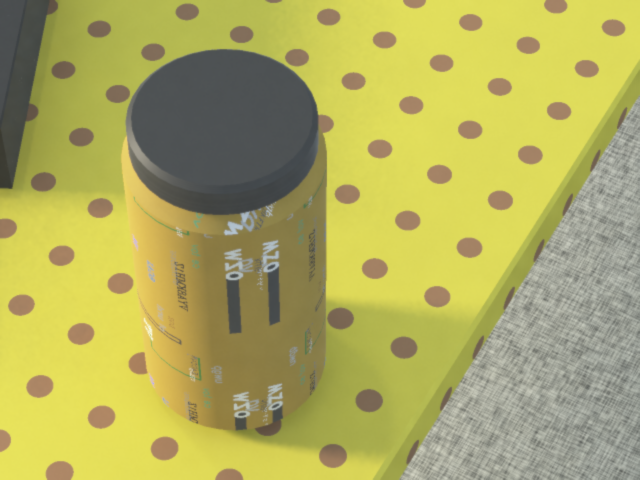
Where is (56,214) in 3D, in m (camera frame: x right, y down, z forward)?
(-0.110, -0.011, 0.819)

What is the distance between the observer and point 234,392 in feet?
2.38

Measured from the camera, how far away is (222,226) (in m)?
0.65

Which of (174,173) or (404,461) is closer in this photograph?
(174,173)

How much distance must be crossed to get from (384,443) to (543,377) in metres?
0.92

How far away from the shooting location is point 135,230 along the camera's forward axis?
0.68 metres

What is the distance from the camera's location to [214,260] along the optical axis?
2.175 ft

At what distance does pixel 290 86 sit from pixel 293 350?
10.8 cm

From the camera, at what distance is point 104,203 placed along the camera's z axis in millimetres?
823

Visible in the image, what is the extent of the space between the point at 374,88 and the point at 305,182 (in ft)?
0.69

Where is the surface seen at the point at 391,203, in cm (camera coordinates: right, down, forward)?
(3.0, -1.5, 82.3)

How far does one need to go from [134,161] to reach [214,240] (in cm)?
3.7

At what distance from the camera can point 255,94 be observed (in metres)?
0.66

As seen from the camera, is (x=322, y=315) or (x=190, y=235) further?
(x=322, y=315)

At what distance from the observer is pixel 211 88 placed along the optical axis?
0.67 meters

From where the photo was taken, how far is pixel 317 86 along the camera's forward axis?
0.86 metres

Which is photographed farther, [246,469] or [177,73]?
[246,469]

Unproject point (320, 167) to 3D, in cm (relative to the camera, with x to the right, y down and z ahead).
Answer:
(0.0, -2.5, 66.8)

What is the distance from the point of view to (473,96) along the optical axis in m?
0.86

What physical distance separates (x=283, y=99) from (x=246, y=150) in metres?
0.03

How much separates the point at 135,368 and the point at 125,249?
5.9 cm
